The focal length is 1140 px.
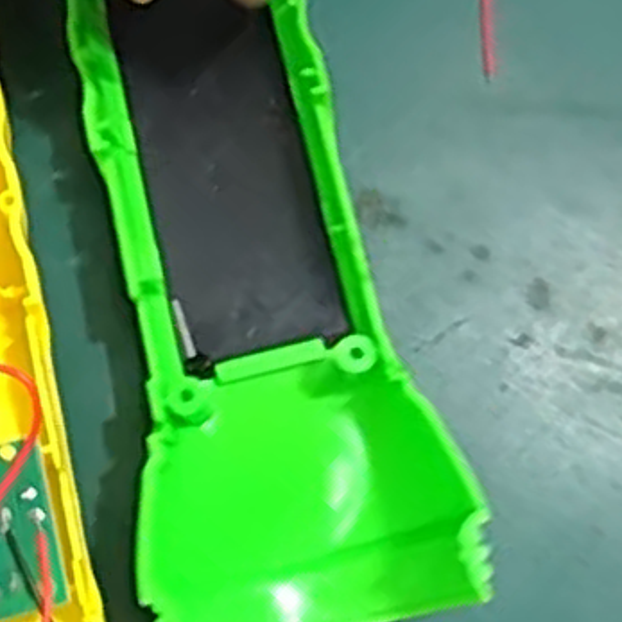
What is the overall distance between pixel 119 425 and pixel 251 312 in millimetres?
32

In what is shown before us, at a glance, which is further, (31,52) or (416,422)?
(31,52)

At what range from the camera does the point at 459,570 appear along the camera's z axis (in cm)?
17.6

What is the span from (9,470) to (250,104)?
0.080m

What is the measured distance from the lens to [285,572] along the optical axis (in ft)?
0.598

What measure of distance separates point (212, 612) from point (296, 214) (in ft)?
0.229

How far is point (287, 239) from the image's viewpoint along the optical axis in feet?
0.668

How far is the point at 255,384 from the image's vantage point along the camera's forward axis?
7.78 inches

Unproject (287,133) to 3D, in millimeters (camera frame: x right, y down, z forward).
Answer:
(-4, -33, 208)

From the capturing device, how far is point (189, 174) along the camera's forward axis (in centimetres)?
20.8

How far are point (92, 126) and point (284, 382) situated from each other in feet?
0.183

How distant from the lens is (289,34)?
7.99 inches

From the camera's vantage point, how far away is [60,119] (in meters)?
0.216

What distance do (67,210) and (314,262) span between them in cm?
4.9

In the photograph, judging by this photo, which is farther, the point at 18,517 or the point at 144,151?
the point at 144,151

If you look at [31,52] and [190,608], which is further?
[31,52]

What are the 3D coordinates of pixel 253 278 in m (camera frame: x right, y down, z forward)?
(-0.010, -0.006, 0.202)

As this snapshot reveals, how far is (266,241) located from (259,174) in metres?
0.013

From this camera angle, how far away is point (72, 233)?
0.690 ft

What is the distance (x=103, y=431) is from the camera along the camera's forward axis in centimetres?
20.4

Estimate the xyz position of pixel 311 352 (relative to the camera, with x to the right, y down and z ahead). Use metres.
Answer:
(0.000, 0.007, 0.198)
